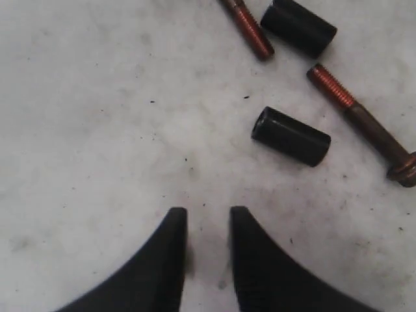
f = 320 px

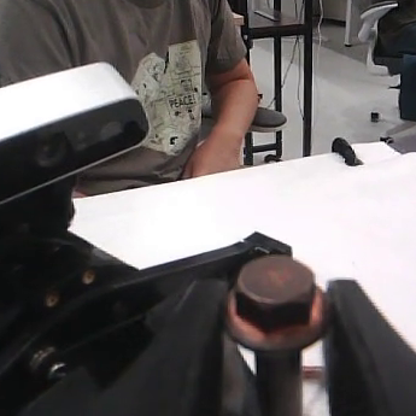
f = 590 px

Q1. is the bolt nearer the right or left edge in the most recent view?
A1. right

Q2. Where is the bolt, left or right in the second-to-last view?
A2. right

